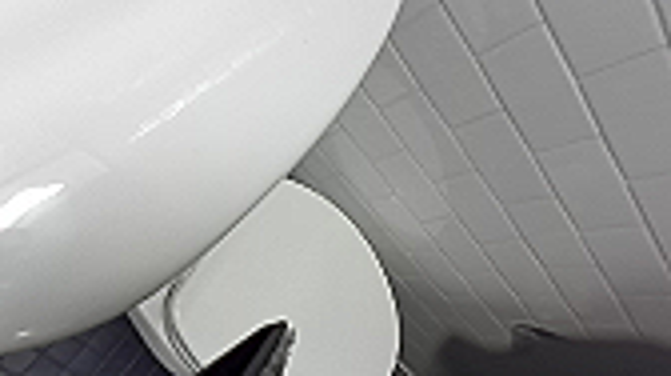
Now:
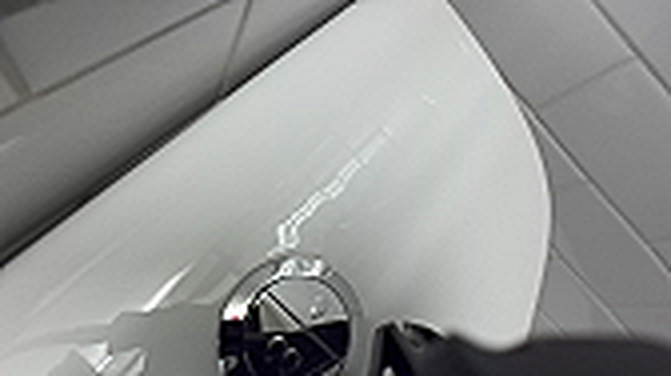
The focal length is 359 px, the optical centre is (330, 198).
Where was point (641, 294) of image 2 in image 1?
[470, 114]
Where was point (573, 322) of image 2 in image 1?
[426, 156]
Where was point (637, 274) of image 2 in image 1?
[468, 94]
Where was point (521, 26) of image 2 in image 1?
out of view
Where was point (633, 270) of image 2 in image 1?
[465, 91]
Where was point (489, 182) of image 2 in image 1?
out of view
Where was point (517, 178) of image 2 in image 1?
out of view
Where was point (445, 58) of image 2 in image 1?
out of view
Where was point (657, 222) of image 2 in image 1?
[480, 38]
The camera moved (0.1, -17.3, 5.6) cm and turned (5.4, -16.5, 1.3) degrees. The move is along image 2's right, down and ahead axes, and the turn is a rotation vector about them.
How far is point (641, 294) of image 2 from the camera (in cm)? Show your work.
Same point in image 1: (470, 114)
Lens distortion: small
Corrected for the turn = (470, 114) rotated by (-5.4, 16.5, -1.3) degrees = (602, 133)
Shift in y = 133 − 294 = -161 px
Pixels from centre = 133 − 198 = -65 px
Depth = (focal length × move down − pixels from centre × move ahead) ÷ shift = (359 × (-17.3) − (-65) × 5.6) ÷ (-161) = (-6210.7 − (-364)) ÷ (-161) = -5846.7 ÷ (-161) = 36.3 cm
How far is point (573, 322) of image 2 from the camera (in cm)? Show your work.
Same point in image 1: (426, 156)
Lens distortion: small
Corrected for the turn = (426, 156) rotated by (-5.4, 16.5, -1.3) degrees = (548, 183)
Shift in y = 183 − 322 = -139 px
Pixels from centre = 183 − 198 = -15 px
Depth = (focal length × move down − pixels from centre × move ahead) ÷ shift = (359 × (-17.3) − (-15) × 5.6) ÷ (-139) = (-6210.7 − (-84)) ÷ (-139) = -6126.7 ÷ (-139) = 44.1 cm
